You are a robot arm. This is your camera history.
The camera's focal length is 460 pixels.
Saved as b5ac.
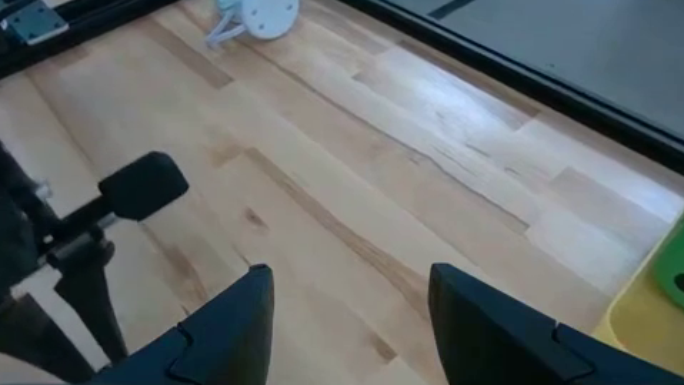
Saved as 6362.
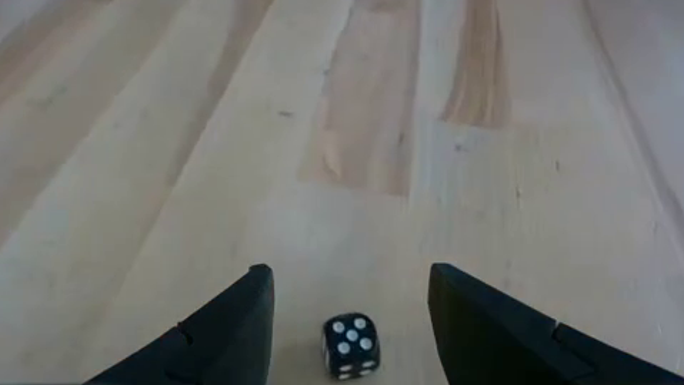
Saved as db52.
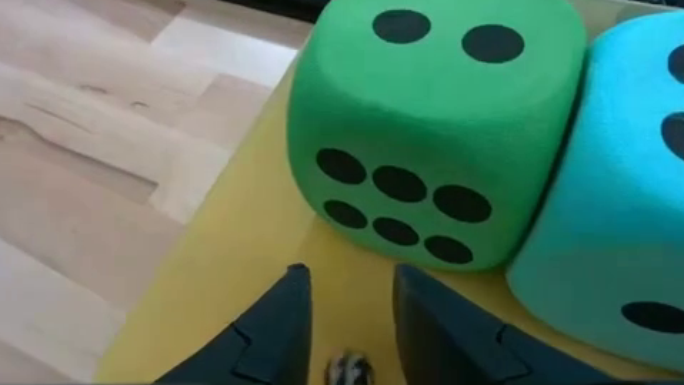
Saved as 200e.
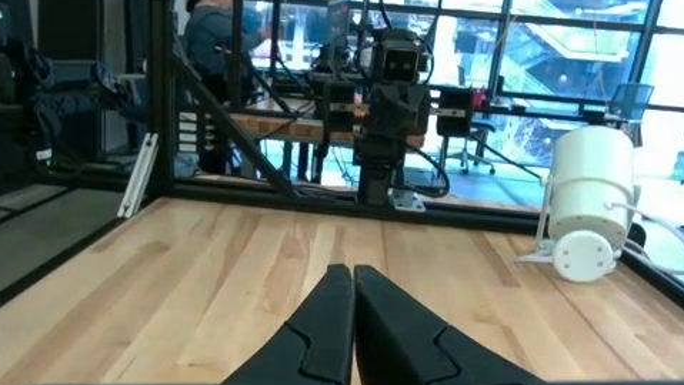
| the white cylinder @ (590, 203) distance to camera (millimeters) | 602 |
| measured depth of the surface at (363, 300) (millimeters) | 87 |
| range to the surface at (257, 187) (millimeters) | 810 |
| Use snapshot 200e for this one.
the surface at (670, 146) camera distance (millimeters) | 4109 |
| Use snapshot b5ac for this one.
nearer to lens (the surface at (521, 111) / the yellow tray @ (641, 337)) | yellow tray @ (641, 337) |
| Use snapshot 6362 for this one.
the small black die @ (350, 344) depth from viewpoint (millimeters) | 122 |
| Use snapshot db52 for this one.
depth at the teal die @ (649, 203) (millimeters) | 109 |
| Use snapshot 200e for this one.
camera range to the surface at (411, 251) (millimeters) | 649 |
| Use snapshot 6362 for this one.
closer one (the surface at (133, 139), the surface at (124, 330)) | surface at (124, 330) |
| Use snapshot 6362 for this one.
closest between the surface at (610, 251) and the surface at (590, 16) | surface at (610, 251) |
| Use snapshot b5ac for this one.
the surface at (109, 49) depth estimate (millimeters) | 541 |
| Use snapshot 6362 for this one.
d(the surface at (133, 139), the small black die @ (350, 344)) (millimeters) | 126 |
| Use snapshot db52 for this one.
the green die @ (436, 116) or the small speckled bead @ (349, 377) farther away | small speckled bead |
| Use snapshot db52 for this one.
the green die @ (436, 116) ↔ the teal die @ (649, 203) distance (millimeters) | 53 |
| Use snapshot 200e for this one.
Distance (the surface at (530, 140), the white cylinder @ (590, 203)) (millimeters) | 3868 |
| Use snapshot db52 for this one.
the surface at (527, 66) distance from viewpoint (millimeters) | 129 |
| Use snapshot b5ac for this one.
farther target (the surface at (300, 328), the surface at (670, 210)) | surface at (670, 210) |
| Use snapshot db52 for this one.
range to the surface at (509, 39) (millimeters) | 135 |
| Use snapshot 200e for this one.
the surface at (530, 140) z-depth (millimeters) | 4201 |
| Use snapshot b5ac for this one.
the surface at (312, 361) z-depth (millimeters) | 291 |
